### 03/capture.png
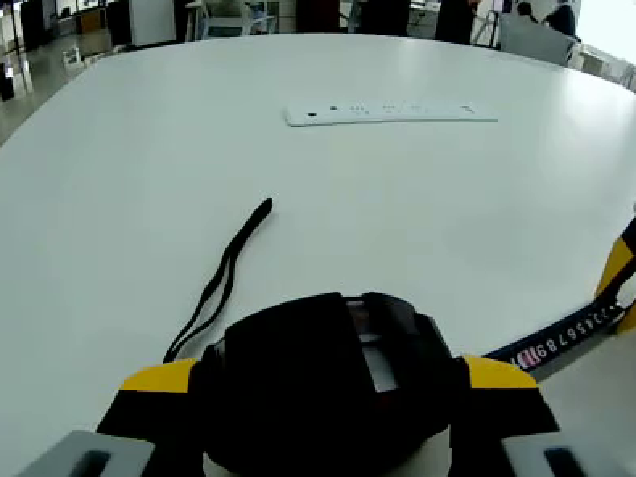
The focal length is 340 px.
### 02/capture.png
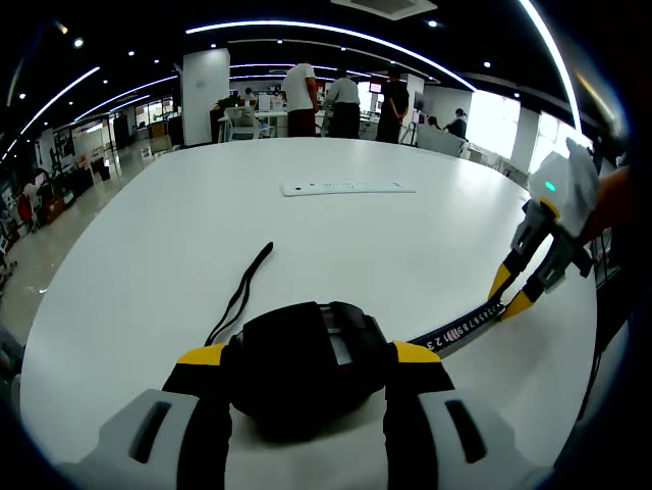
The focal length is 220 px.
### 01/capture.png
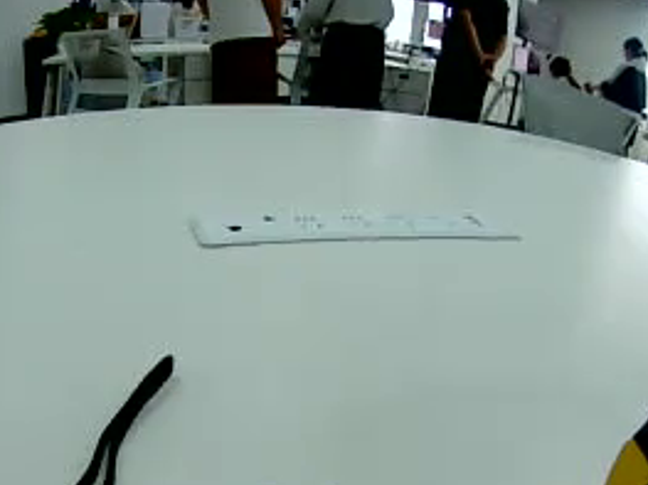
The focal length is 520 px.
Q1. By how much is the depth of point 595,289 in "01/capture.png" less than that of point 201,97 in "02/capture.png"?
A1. 318.0cm

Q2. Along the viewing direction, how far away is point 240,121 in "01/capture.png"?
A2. Approximately 79.1cm

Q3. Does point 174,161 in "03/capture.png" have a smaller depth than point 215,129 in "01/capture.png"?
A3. Yes

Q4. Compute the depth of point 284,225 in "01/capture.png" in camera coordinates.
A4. Approximately 41.2cm

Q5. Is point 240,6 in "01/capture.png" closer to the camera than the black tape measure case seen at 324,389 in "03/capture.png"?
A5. No

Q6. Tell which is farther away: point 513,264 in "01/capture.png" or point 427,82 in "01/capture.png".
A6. Point 427,82 in "01/capture.png"

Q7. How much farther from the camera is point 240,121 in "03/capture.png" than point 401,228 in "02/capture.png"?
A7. 5.4cm

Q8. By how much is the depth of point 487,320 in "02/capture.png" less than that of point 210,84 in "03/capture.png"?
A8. 29.5cm

